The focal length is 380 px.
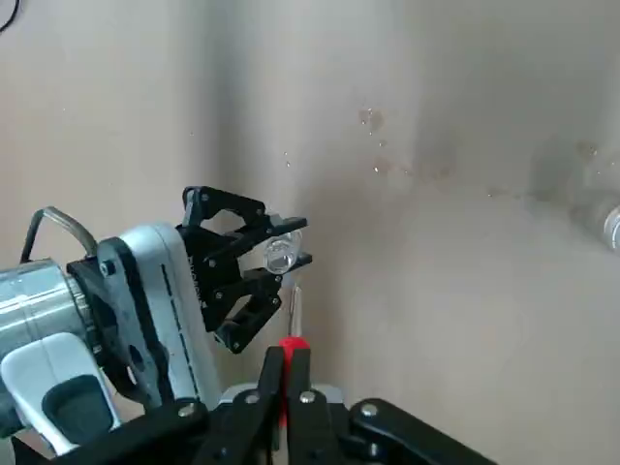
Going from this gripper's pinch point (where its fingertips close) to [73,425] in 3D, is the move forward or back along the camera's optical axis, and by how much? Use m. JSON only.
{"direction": "forward", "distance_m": 0.023}

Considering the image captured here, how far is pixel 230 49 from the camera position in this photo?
1.652ft

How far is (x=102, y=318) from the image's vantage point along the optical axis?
0.211m

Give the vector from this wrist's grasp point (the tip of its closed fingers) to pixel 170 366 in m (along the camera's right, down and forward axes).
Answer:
(-0.066, 0.016, 0.043)

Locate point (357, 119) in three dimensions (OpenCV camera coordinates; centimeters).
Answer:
(5.4, -13.4, 43.8)

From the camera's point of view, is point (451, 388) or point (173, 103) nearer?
point (451, 388)

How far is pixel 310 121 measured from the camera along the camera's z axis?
1.534 feet

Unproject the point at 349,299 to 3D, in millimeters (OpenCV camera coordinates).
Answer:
(50, 86, 492)

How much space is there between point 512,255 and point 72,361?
0.389m

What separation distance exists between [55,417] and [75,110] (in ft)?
2.227

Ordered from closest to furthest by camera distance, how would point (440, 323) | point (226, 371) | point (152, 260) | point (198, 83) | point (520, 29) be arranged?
point (152, 260) → point (520, 29) → point (440, 323) → point (198, 83) → point (226, 371)

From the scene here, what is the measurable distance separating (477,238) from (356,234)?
0.138 m

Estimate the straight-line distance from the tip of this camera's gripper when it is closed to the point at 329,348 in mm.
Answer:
383

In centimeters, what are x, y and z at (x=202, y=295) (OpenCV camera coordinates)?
(-7.6, 4.3, 26.4)

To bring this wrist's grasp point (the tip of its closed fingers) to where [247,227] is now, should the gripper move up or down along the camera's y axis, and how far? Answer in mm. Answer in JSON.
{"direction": "up", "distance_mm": 60}

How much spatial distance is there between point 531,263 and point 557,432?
190mm

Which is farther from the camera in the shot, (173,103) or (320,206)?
(173,103)

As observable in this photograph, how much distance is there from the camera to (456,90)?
1.253ft

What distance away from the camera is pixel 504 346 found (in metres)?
0.411

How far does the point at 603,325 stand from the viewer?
1.191 feet

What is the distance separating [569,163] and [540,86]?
77 millimetres

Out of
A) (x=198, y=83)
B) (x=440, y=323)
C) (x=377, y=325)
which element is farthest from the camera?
(x=198, y=83)

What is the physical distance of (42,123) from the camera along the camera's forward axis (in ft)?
2.453

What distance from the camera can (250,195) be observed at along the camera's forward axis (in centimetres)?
53.5

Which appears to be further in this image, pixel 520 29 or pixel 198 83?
pixel 198 83

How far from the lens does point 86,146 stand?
69.4 cm

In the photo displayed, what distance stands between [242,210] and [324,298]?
255mm
